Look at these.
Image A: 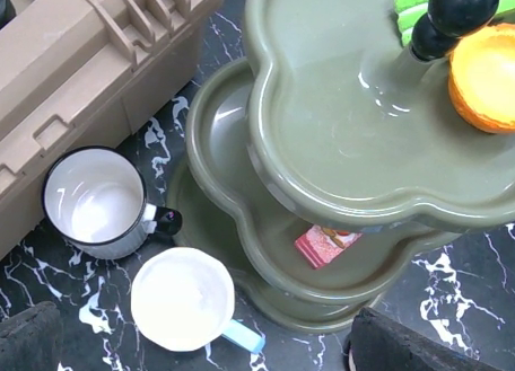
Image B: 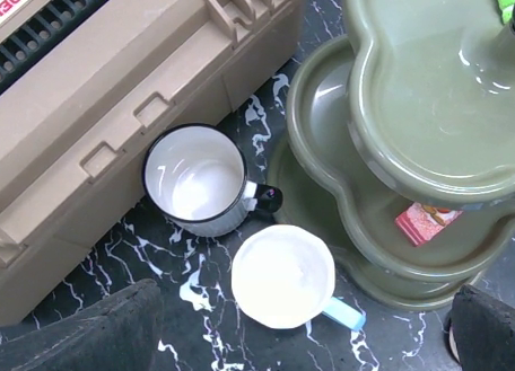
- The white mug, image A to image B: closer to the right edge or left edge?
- right edge
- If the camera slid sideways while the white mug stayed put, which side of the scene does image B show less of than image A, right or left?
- right
